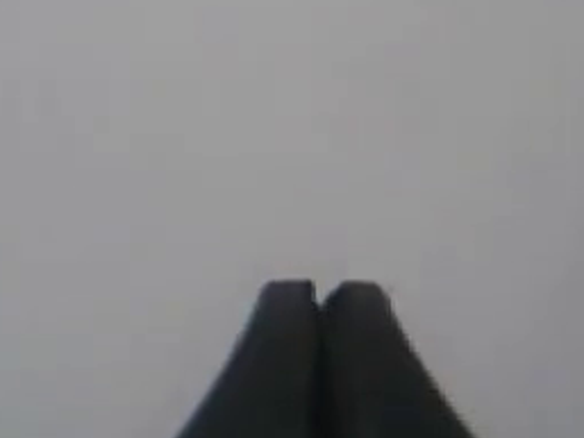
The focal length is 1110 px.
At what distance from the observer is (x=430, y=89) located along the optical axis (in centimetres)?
39.6

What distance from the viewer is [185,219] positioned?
13.49 inches

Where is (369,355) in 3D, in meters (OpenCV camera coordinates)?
(0.007, 0.012, 0.100)

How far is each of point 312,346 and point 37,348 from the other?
8.75 inches

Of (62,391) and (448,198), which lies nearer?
(62,391)

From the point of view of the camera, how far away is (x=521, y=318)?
1.174 ft

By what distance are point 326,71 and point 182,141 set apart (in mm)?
62

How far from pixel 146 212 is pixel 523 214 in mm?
128

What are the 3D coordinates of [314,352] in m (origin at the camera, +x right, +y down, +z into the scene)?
(0.002, 0.012, 0.101)

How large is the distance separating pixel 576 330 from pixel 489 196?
0.051 m

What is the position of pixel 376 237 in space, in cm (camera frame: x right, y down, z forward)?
(2.7, 0.6, 35.8)

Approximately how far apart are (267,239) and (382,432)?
259 mm

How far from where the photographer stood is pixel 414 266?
14.03 inches

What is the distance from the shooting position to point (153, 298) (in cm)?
32.7

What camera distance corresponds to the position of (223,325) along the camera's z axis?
1.077 ft

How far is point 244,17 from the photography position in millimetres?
389

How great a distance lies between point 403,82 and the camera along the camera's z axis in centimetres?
39.4

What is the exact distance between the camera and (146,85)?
363mm
